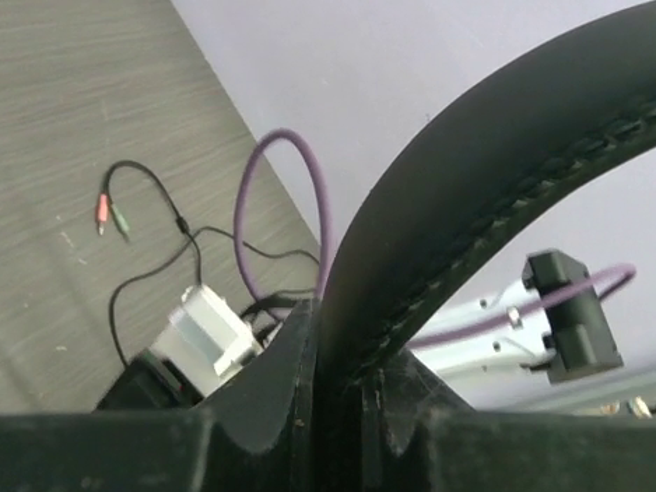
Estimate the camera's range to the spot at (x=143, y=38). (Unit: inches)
around 32.7 inches

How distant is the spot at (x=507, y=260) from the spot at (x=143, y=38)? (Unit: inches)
around 23.6 inches

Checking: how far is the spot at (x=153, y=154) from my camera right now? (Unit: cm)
around 76.2 centimetres

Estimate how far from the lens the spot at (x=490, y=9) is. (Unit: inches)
around 29.3 inches

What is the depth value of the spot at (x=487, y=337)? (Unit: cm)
around 45.7 centimetres

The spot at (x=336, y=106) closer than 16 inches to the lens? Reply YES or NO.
NO

